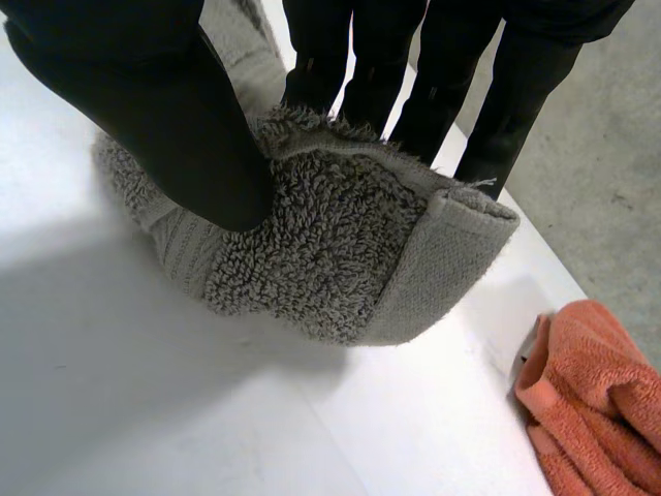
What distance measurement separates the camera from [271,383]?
0.541 ft

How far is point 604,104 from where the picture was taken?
0.536 m

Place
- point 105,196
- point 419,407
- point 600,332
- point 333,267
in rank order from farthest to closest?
point 600,332
point 419,407
point 105,196
point 333,267

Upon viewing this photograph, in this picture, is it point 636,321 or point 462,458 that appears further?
point 636,321

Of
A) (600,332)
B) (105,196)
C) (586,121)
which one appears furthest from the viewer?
(586,121)

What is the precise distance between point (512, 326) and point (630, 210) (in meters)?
0.347

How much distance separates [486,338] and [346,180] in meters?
0.234

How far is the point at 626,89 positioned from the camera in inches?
20.39

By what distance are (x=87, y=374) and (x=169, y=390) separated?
2.7 cm

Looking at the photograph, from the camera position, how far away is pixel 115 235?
15.4 centimetres

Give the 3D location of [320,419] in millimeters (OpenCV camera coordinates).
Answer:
(-3, 73, 170)

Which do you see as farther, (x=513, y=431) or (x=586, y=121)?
(x=586, y=121)

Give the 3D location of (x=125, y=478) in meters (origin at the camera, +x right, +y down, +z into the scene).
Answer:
(-0.060, 0.070, 0.121)

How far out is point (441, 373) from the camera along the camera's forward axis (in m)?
0.239

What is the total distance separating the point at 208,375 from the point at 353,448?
7.2 centimetres

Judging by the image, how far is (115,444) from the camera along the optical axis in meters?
0.124

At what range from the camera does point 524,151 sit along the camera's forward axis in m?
0.600

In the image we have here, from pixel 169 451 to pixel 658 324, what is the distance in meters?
0.671

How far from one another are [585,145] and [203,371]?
604mm

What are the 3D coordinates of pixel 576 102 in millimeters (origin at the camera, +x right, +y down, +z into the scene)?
(345, -196, 556)

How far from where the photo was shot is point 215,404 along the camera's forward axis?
5.81 inches

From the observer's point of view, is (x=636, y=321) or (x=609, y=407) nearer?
(x=609, y=407)

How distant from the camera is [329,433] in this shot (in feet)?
0.555
